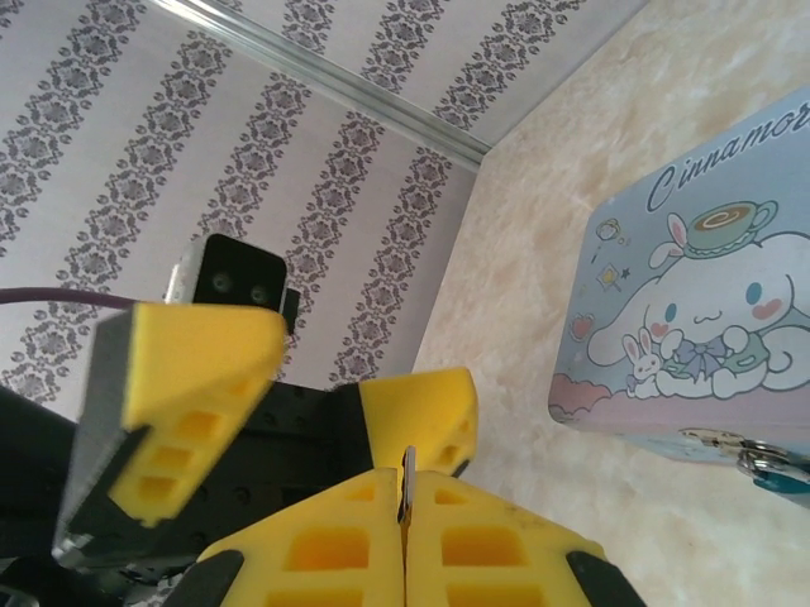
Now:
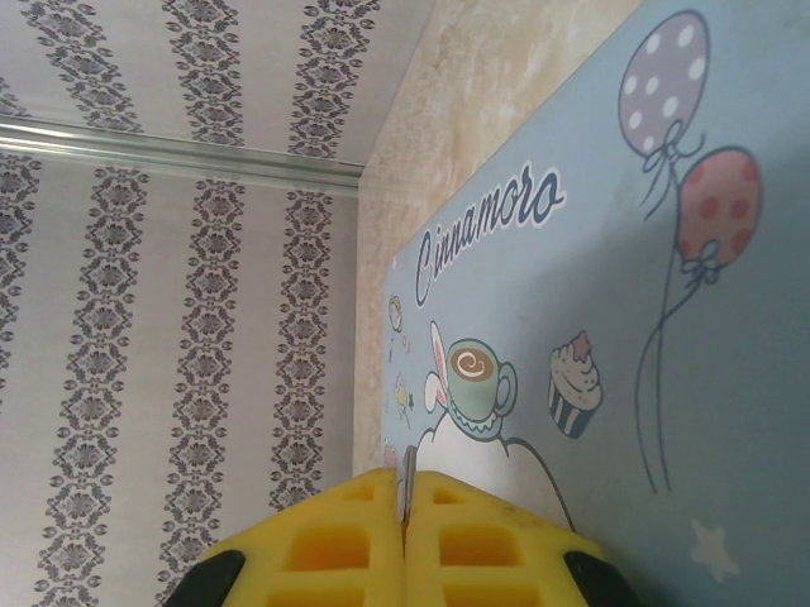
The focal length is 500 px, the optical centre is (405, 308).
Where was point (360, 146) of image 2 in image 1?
[496, 126]
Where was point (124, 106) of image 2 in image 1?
[322, 27]
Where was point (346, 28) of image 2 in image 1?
[542, 17]
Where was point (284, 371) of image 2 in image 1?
[368, 292]
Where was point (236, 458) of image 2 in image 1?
[306, 349]
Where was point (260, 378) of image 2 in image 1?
[346, 292]
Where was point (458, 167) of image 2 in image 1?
[628, 135]
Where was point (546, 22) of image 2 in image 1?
[761, 29]
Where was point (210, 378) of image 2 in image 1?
[307, 275]
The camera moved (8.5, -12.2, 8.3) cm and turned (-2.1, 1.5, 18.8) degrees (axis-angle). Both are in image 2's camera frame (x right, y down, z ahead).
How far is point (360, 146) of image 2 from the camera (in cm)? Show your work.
In image 1: (496, 126)
Lens distortion: small
With the camera's turn undone = (496, 126) rotated by (2.1, -1.5, -18.8) degrees = (417, 88)
Disparity in y = 88 - 146 = -58 px
Pixels from centre = 88 - 308 = -220 px
Depth = (focal length · move down - pixels from centre · move ahead) / disparity = (500 · (-12.2) - (-220) · 8.3) / (-58) = (-6100 - (-1826)) / (-58) = -4274 / (-58) = 73.7 cm
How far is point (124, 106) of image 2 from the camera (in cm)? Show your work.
In image 1: (322, 27)
Lens distortion: small
With the camera's turn undone = (322, 27) rotated by (2.1, -1.5, -18.8) degrees = (215, 46)
Disparity in x = 215 - 124 = 91 px
Pixels from centre = 215 - 405 = -190 px
Depth = (focal length · move right - pixels from centre · move ahead) / disparity = (500 · 8.5 - (-190) · 8.3) / 91 = (4250 - (-1577)) / 91 = 5827 / 91 = 64.0 cm
